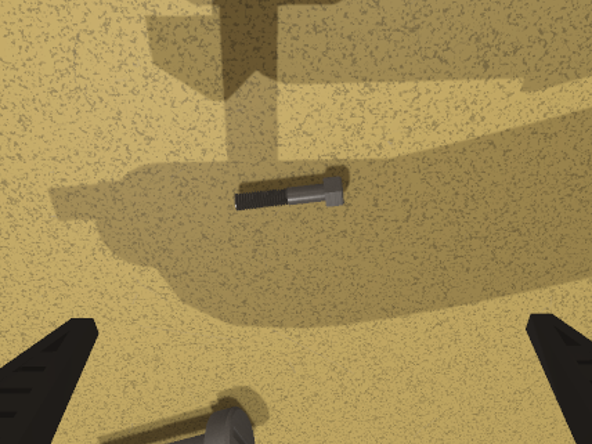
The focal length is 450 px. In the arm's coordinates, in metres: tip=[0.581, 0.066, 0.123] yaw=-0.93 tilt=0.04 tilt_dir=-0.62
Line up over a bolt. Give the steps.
Bolt: at (293, 195)
Where the gripper would land: (305, 159)
Offset right in the image ≈ -0.004 m
Offset up in the image ≈ -0.009 m
Image right, in the arm's axes = (cos(yaw), sin(yaw)) = (cos(-0.93), sin(-0.93)) = (0.598, -0.802)
Image up, in the arm's axes = (-sin(yaw), cos(yaw)) = (0.802, 0.598)
Move = offset right * image right + offset up * image up = -0.004 * (0.598, -0.802) + (-0.009) * (0.802, 0.598) = (-0.010, -0.002) m
Goal = tip + move = (0.581, 0.066) + (-0.010, -0.002) = (0.571, 0.064) m
Length of the move = sqrt((-0.010)^2 + (-0.002)^2) = 0.010 m
Lined up to begin with (within 0.02 m)? 0.010 < 0.02, so yes
